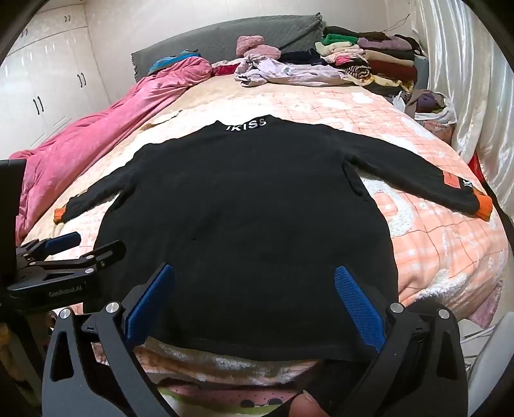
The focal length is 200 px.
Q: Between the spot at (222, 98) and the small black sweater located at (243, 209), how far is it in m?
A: 0.634 m.
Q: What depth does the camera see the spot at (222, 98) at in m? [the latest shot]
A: 0.687 m.
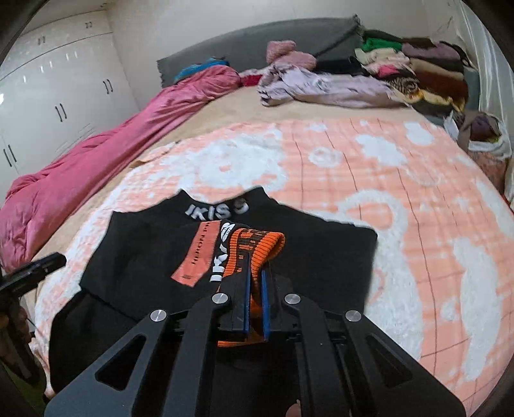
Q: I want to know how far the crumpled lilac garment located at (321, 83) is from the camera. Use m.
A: 0.694 m.
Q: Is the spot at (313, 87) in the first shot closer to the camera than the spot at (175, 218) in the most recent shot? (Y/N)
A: N.
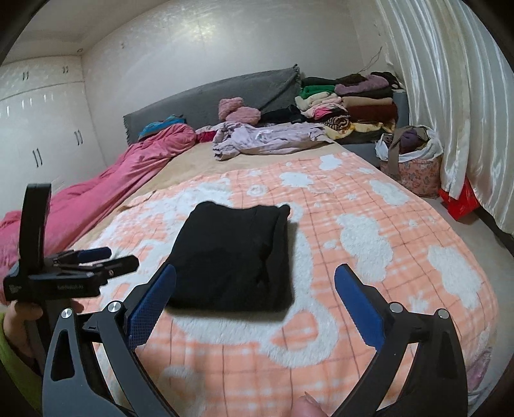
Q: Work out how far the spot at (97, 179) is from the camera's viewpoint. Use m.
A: 1.055 m.
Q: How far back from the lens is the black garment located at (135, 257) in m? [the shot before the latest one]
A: 0.225 m.
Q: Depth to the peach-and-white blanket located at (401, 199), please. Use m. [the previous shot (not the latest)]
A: 0.216 m.
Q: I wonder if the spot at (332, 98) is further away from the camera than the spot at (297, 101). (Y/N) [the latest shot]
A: N.
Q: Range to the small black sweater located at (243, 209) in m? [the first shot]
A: 0.251 m.
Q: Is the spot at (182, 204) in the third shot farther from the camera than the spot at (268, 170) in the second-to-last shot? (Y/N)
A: Y.
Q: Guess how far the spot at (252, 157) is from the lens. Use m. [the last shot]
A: 0.926 m.
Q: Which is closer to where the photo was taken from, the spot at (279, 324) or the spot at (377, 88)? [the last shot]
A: The spot at (279, 324).
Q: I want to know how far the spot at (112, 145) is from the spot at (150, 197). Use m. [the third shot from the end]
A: 0.595 m.
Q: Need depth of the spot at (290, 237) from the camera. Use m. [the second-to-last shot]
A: 0.204 m.
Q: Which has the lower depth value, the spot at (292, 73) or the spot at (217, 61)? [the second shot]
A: The spot at (292, 73).
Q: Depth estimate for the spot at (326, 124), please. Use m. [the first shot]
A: 0.417 m.
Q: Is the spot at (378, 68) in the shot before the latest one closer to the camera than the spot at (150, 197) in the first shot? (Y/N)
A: N.
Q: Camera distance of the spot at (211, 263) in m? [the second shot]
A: 0.164 m.
